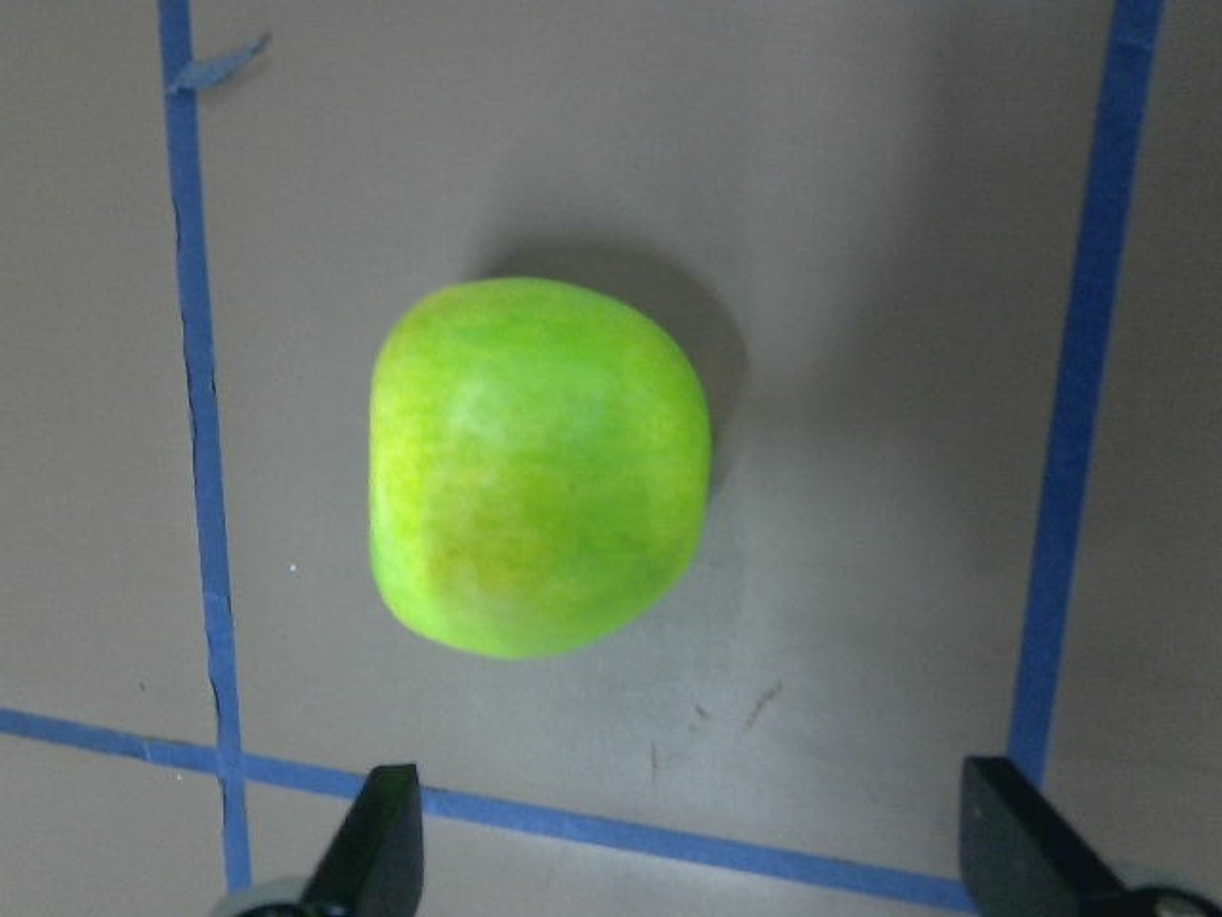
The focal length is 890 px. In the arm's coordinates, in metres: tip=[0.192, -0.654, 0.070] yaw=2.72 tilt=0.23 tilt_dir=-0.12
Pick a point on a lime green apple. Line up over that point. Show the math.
Lime green apple: pixel (543, 467)
Where the gripper would land: (730, 617)
Gap right in the picture ≈ -0.026 m
Gap up in the picture ≈ 0.056 m
Picture right, in the arm's axes = (cos(yaw), sin(yaw)) = (cos(2.72), sin(2.72)) = (-0.912, 0.409)
Picture up, in the arm's axes = (-sin(yaw), cos(yaw)) = (-0.409, -0.912)
Move = gap right × picture right + gap up × picture up = -0.026 × (-0.912, 0.409) + 0.056 × (-0.409, -0.912) = (0.001, -0.062) m
Goal = tip + move = (0.192, -0.654) + (0.001, -0.062) = (0.193, -0.716) m
Distance to move = √(0.001² + (-0.062)²) = 0.062 m
Lined up already (within 0.02 m)? 0.062 ≥ 0.02, so no
